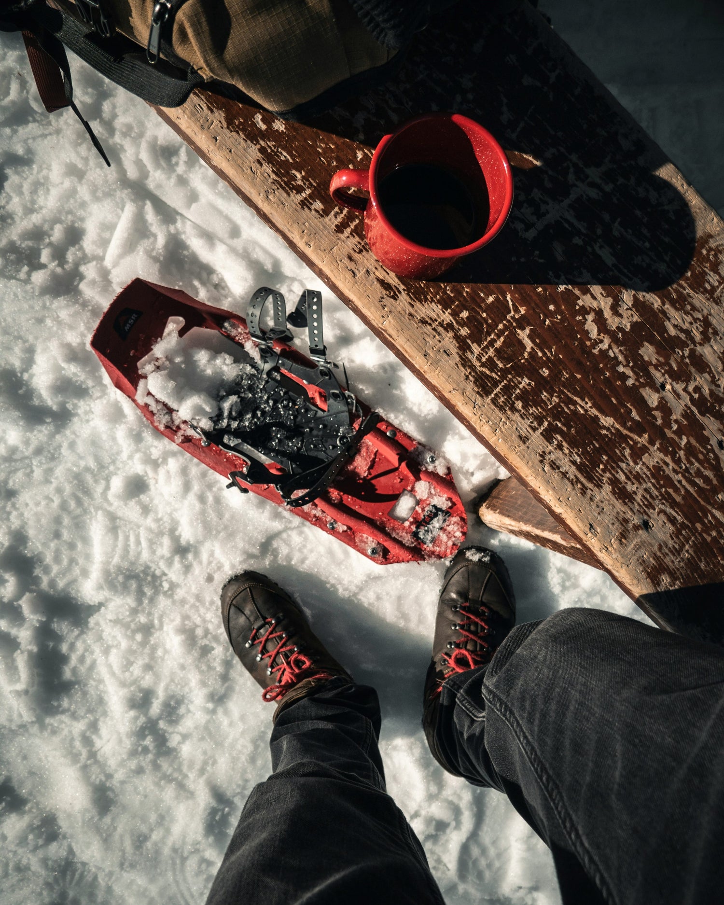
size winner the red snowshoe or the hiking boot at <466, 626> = red snowshoe
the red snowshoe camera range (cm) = 66.9
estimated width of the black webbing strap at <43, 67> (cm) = 2.8
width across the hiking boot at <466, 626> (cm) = 8.9
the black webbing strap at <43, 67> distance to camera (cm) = 46.6
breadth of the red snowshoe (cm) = 17.4
